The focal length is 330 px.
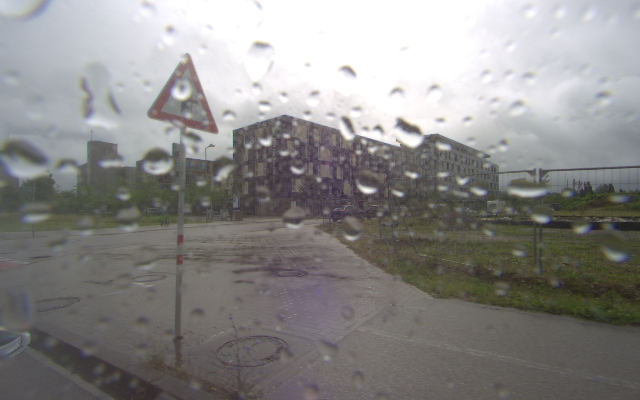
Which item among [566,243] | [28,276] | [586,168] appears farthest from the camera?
[566,243]

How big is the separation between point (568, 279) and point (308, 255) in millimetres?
5845

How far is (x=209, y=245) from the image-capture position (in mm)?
12880

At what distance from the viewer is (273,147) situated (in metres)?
56.4

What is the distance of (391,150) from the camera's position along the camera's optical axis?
259 ft

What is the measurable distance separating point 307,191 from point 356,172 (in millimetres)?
26479

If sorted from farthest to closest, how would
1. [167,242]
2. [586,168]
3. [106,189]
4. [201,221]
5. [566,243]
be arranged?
1. [106,189]
2. [201,221]
3. [167,242]
4. [566,243]
5. [586,168]

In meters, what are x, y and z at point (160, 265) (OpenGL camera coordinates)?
(-3.91, -1.38, -7.97)

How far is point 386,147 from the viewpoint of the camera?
7738 centimetres

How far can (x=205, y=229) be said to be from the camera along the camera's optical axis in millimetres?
23638

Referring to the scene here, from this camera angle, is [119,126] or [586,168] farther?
[586,168]

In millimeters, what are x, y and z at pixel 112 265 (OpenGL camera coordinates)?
(-5085, -1402, -7992)

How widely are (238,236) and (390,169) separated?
64.8 meters

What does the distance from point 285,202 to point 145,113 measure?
2018 inches

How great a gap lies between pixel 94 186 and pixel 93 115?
69.8m

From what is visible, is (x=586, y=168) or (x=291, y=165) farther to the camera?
(x=291, y=165)

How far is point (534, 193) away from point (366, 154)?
6655cm

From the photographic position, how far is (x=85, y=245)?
13.8 m

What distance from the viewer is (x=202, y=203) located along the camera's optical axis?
189ft

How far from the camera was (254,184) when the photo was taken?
60066 millimetres

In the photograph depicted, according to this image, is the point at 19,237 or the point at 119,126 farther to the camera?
the point at 19,237

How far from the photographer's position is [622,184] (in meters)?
5.12

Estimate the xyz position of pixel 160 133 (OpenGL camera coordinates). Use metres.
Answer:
(-1.65, 0.72, -3.38)
